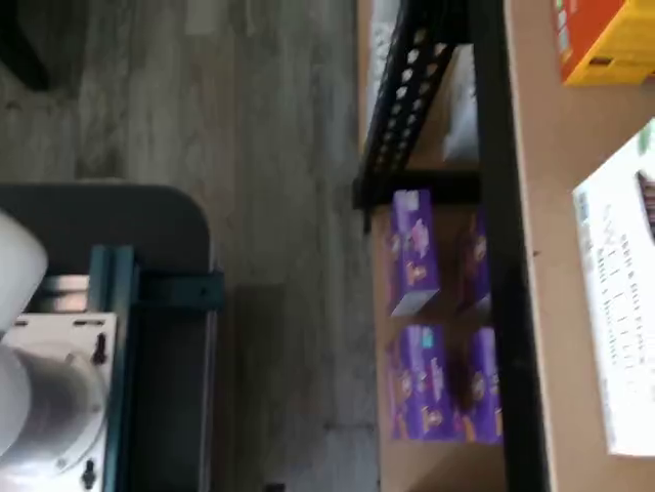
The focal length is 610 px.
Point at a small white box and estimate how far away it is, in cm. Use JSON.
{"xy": [617, 245], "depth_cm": 30.1}
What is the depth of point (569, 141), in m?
0.36
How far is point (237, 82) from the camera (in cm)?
118.1
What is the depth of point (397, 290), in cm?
87.9
